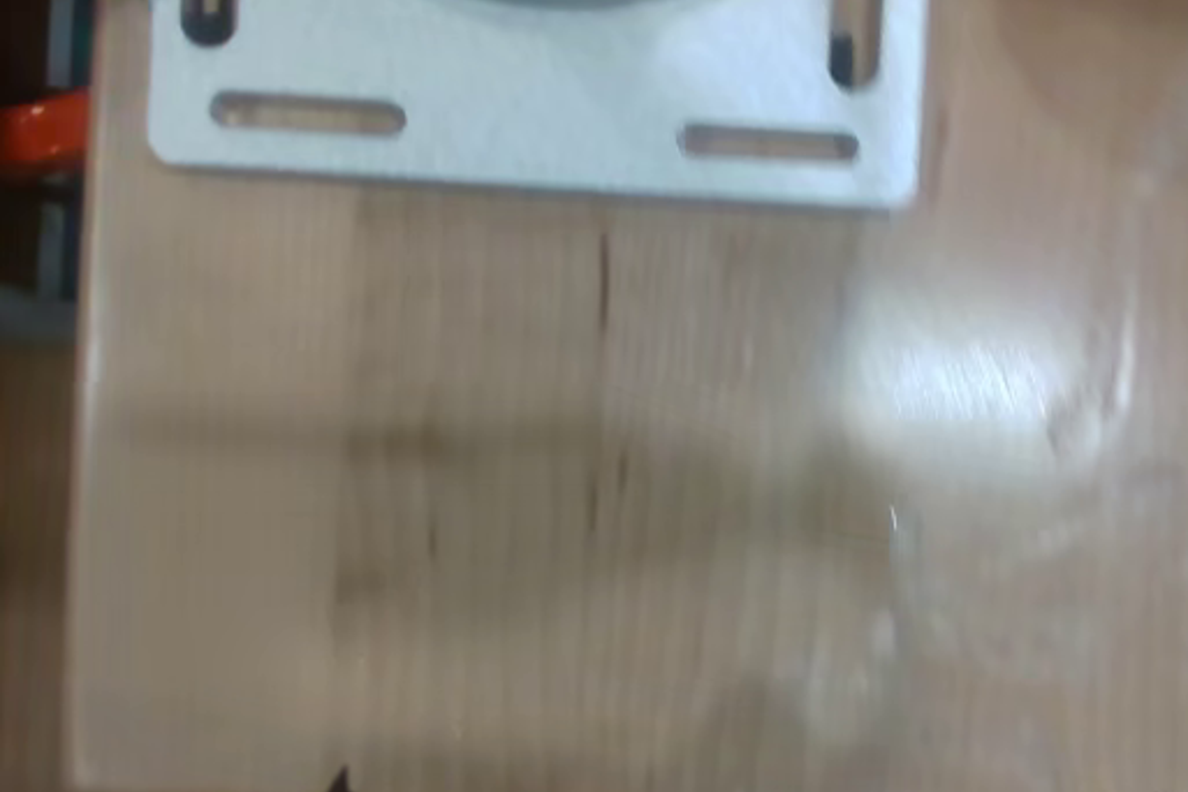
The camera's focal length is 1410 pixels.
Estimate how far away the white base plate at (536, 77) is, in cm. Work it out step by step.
Actual span ≈ 12.7 cm
Opposite edges: (149, 74), (922, 74)
Span in the image = 922 - 149 = 773 px
Distance = focal length × actual span / span in the image = 1410 × 12.7 / 773 = 23.2 cm
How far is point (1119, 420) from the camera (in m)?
0.26
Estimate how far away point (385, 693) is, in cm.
24.4
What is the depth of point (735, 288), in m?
0.24
